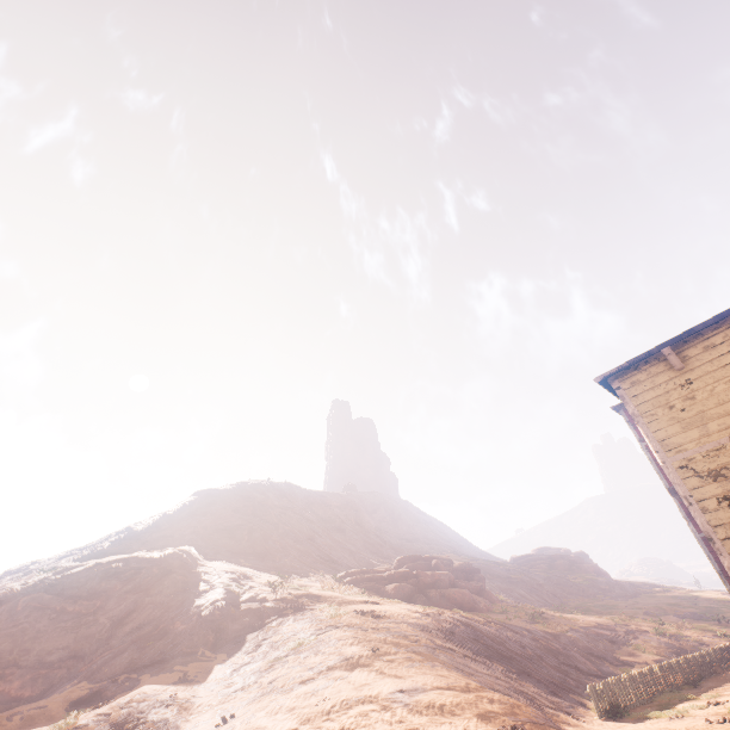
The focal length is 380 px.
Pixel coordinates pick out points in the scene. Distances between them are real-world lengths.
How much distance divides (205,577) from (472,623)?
16.6 m

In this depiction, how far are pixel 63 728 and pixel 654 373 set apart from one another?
67.9 ft

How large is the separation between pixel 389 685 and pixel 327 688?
2058mm

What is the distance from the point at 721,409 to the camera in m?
7.08

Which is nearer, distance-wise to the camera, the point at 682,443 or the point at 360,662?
the point at 682,443

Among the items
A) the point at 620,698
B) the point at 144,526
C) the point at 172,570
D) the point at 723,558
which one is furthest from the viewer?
the point at 144,526

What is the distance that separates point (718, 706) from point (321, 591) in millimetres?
18987

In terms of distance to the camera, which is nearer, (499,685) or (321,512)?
(499,685)

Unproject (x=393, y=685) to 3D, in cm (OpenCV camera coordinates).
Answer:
(86, 983, 1165)

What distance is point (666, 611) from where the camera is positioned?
38684 millimetres

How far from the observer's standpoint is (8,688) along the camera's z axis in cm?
1826

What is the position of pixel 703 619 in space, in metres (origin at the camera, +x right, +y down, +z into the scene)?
(32.85, 24.86, 36.63)

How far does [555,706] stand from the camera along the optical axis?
44.7ft

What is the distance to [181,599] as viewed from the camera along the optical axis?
22146 millimetres

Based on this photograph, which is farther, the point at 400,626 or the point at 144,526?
the point at 144,526

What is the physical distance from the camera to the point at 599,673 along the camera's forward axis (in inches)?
799

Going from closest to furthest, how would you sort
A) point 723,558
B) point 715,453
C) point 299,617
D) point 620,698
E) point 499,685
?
1. point 723,558
2. point 715,453
3. point 499,685
4. point 620,698
5. point 299,617

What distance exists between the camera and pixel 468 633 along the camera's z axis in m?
18.4

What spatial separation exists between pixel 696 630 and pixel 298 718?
35.2 metres

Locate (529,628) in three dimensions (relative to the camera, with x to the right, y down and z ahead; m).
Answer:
(10.45, 16.83, 24.15)

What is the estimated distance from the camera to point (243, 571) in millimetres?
27355

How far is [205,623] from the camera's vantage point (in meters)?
19.4

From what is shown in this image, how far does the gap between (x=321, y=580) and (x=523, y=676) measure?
17.4 meters
